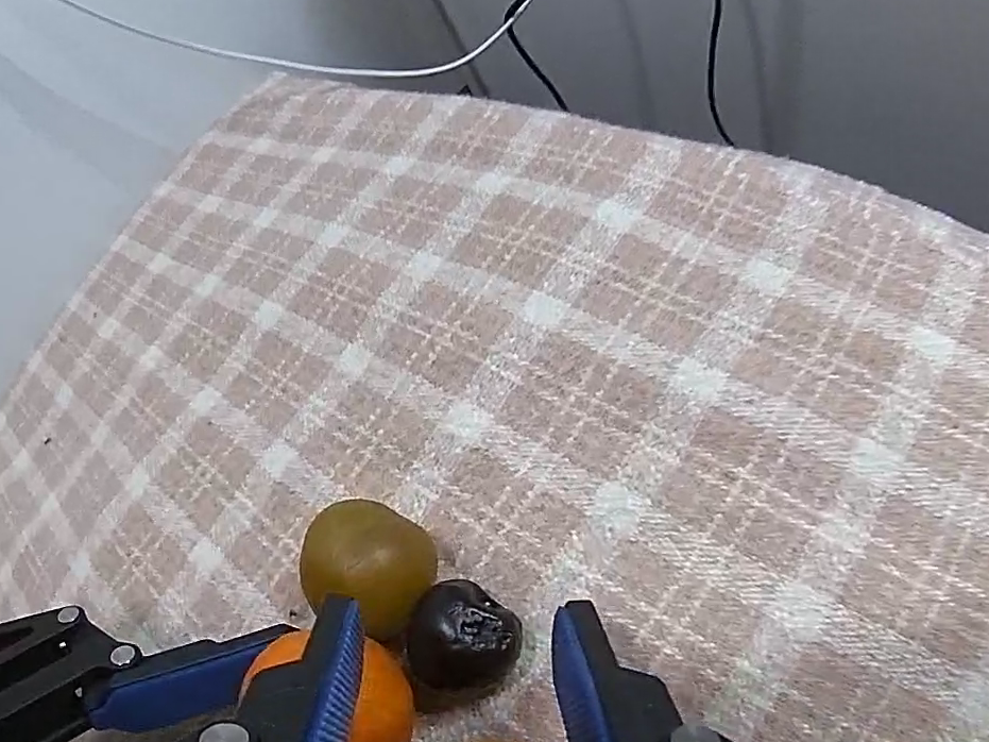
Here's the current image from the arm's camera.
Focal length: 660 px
Were the beige checked cloth at 860,473 exchanged with an item placed at the very middle of the picture, in which direction, right or left, would the beige checked cloth at 860,473 be carried?

left

Suppose a half-photo thumbnail must include the part of the beige checked cloth at 860,473. Which half, right or left, should it show?

right

